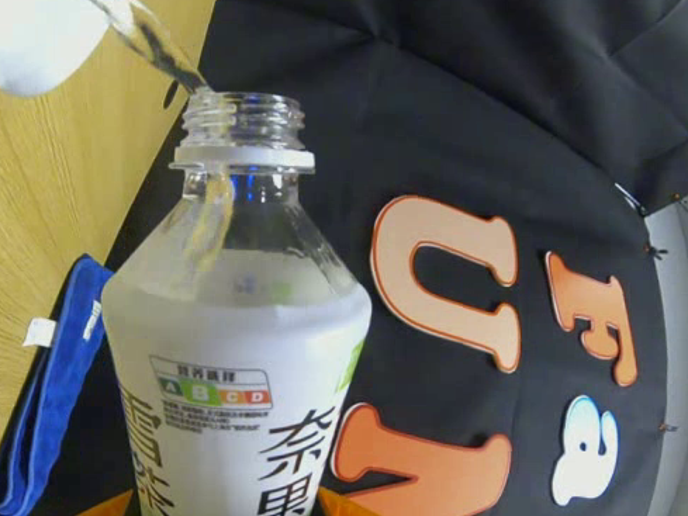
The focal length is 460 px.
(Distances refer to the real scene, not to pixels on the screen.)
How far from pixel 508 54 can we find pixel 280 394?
946mm

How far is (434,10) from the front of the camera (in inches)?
28.70

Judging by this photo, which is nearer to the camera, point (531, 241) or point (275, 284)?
point (275, 284)

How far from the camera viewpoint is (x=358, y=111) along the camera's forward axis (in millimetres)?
732

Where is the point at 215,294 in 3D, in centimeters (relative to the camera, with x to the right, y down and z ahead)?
(-2.1, 0.7, 7.3)

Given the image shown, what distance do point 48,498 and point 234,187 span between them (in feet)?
1.723

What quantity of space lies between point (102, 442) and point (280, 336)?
1.573ft

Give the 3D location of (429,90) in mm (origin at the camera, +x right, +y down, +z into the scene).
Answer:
(182, -360, 806)

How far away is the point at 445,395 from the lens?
58.8 centimetres

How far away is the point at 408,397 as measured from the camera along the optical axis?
1.850ft

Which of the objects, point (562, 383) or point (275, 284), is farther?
point (562, 383)

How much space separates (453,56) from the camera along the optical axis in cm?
80.4

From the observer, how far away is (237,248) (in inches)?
3.17

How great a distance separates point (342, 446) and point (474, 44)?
826mm

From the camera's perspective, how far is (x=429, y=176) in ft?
2.454

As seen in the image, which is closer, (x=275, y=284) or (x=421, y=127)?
(x=275, y=284)

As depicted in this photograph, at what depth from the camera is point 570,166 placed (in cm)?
95.3

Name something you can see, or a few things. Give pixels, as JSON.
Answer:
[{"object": "water bottle", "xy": [232, 381]}, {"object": "blue towel", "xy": [44, 395]}]
